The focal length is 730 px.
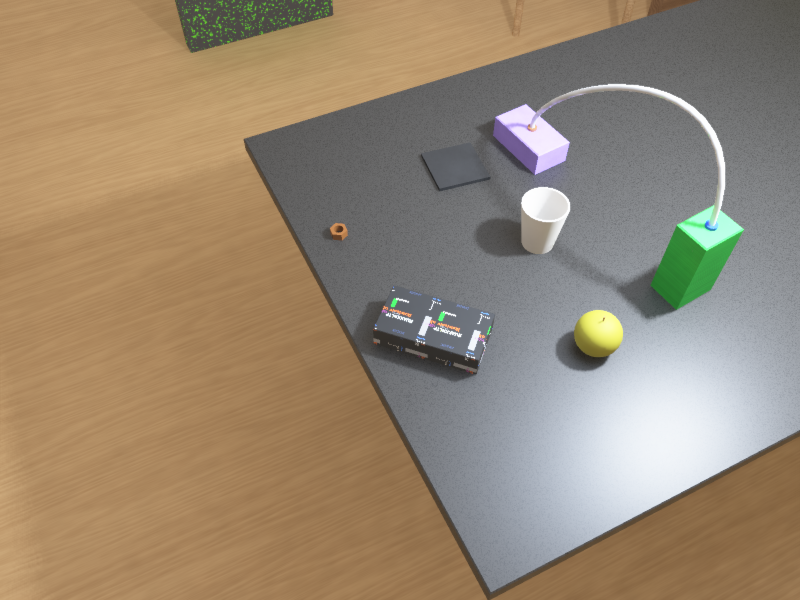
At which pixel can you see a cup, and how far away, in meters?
(542, 208), 1.198 meters

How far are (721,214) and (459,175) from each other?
17.55 inches

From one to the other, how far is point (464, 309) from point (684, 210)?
0.465 metres

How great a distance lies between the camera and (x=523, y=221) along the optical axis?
1.165m

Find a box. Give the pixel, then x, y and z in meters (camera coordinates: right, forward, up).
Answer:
(434, 329), at (0.050, 1.064, -0.043)

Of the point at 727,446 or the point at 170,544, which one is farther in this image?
the point at 170,544

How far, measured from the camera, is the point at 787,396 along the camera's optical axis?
3.420ft

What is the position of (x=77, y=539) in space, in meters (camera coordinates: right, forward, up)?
(-0.705, 1.603, -0.524)

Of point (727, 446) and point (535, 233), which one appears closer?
point (727, 446)

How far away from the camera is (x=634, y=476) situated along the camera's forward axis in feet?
3.179

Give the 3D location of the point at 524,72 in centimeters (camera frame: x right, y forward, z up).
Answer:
(25.5, 150.1, 46.6)

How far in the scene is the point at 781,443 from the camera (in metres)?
1.013

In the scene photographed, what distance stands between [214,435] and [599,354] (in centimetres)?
104.4

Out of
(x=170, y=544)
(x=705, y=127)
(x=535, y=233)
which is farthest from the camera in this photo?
(x=170, y=544)

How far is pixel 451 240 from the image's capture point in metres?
1.222

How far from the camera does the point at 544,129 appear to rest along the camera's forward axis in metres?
1.321

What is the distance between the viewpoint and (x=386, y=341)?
1.079 meters

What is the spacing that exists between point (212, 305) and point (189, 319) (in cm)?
7.2

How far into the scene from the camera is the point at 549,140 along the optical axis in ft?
4.275
